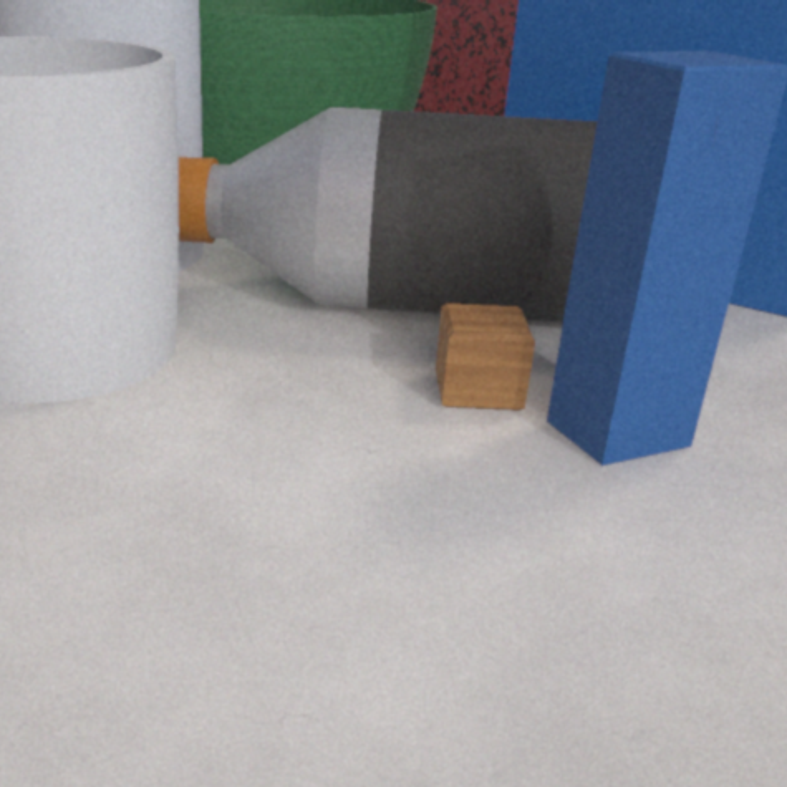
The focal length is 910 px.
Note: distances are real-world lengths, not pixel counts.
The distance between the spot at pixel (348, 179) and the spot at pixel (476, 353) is 7.4 cm.
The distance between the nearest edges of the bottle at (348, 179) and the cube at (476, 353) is 2.2 cm.
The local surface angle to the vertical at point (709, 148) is 0 deg.
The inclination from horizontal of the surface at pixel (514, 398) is 90 deg.
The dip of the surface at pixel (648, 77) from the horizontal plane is 90 deg.
